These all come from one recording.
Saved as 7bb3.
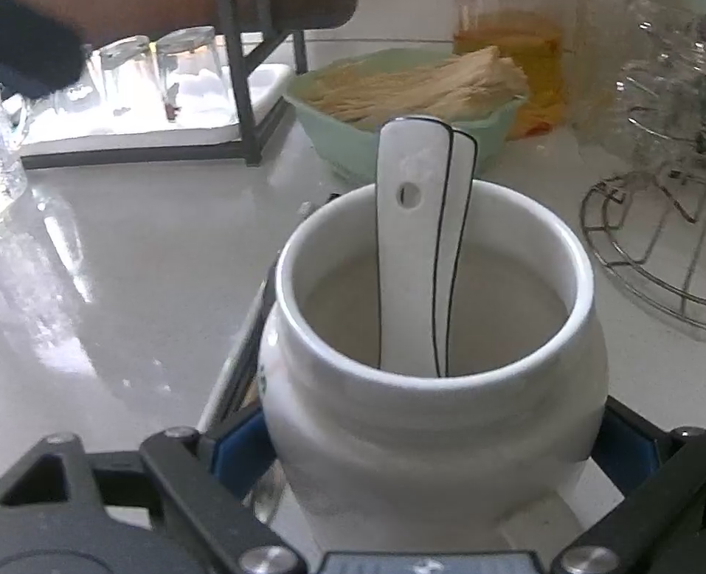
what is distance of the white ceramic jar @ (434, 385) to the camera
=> 81mm
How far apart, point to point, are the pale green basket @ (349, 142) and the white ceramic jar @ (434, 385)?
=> 258mm
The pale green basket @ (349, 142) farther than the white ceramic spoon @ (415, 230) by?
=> 202mm
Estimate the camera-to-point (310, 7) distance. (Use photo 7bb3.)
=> 403mm
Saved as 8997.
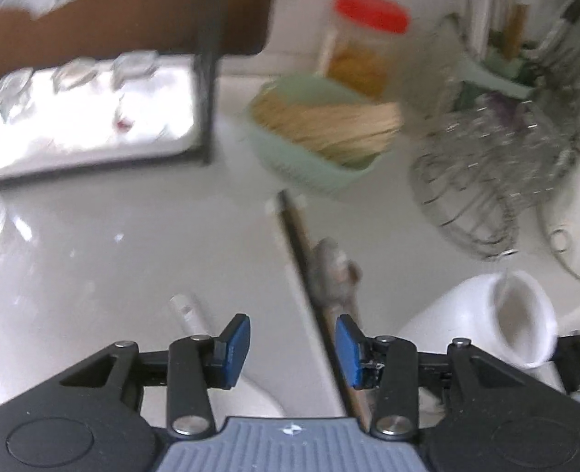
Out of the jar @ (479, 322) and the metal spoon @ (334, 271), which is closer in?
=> The jar
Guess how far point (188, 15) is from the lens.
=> 285mm
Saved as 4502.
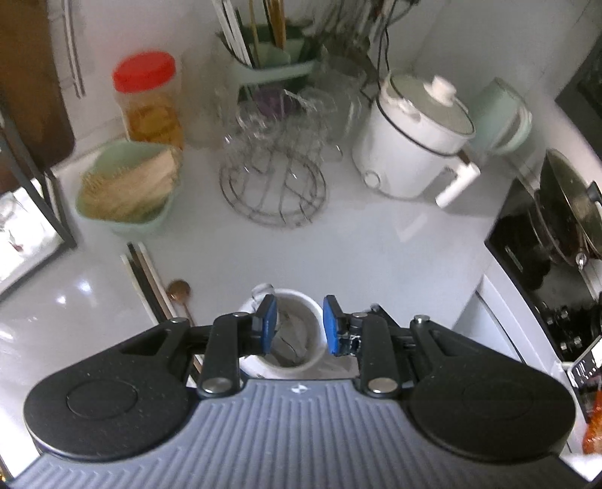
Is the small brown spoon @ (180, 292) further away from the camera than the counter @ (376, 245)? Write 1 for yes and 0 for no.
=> 0
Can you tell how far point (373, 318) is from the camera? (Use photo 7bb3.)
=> 132mm
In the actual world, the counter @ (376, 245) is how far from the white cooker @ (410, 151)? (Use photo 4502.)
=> 161mm
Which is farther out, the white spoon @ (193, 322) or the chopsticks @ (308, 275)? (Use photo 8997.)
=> The chopsticks
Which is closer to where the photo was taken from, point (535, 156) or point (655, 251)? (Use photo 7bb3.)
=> Point (655, 251)
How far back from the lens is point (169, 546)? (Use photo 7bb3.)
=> 58mm
